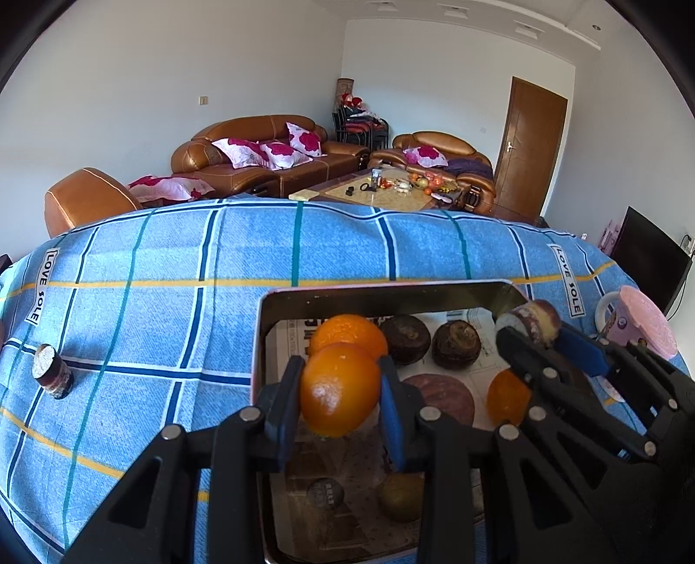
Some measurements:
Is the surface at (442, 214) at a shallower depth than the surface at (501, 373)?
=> No
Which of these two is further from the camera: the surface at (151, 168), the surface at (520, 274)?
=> the surface at (151, 168)
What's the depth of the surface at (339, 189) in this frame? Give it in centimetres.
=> That's 145.4 cm.
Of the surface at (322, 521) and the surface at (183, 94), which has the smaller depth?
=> The surface at (322, 521) is closer to the camera.
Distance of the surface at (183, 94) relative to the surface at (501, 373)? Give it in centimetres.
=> The distance is about 269.8 cm.
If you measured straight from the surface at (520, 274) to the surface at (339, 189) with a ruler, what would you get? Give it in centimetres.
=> 137.6 cm
